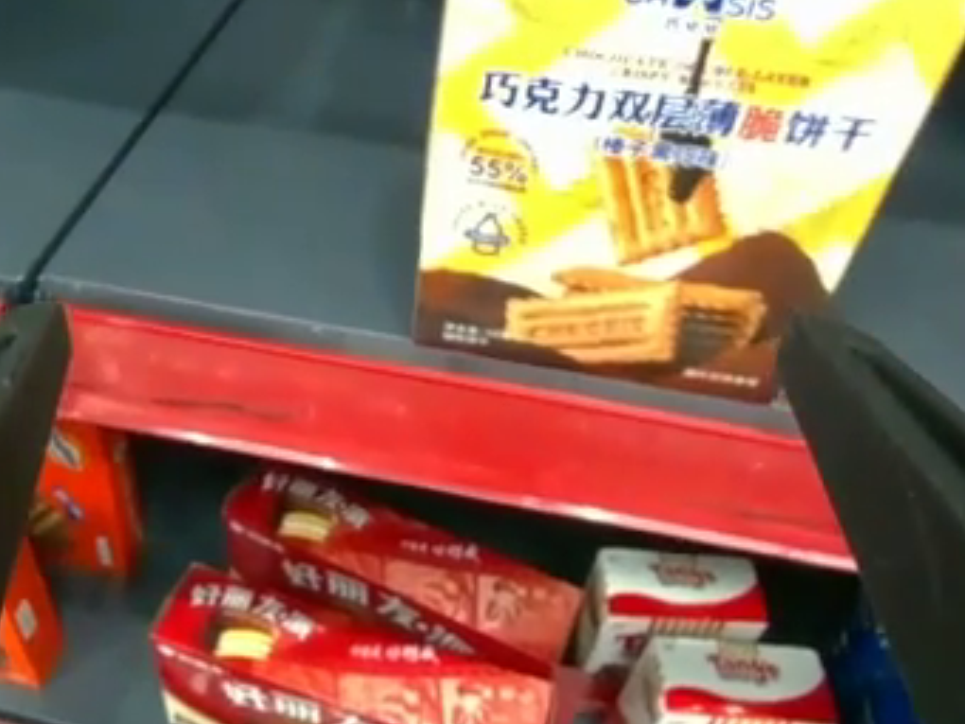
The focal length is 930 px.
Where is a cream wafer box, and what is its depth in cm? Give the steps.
Pixel: (696, 106)
Edges: (435, 80), (911, 140)
Size in the image = √((911 - 435)² + (140 - 80)²) = 480 px
True size ≈ 11.1 cm
Distance from the camera = focal length · true size / size in the image = 930 · 11.1 / 480 = 21.5 cm
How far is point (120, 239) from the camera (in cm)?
33.4
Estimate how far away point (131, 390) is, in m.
0.309
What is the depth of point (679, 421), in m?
0.275
